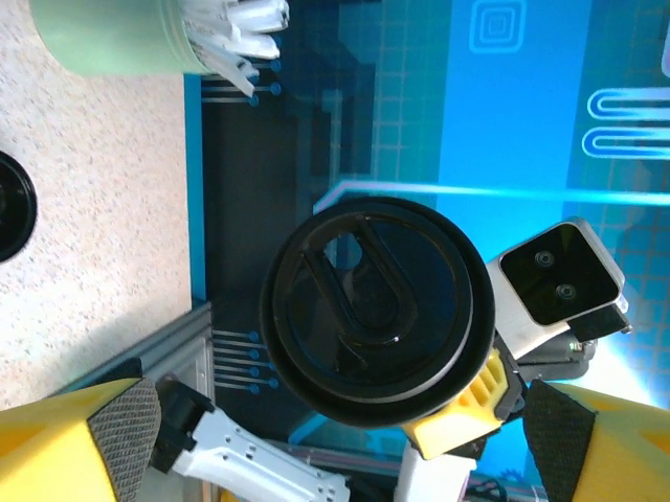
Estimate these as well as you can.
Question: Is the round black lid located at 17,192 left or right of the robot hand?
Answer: left

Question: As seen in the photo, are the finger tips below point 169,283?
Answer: yes

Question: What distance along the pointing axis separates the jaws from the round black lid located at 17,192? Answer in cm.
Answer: 24.8cm

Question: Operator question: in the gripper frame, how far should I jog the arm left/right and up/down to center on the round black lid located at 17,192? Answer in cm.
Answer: 27.0cm to the left; 3.7cm down

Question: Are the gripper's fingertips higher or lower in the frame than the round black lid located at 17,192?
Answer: lower

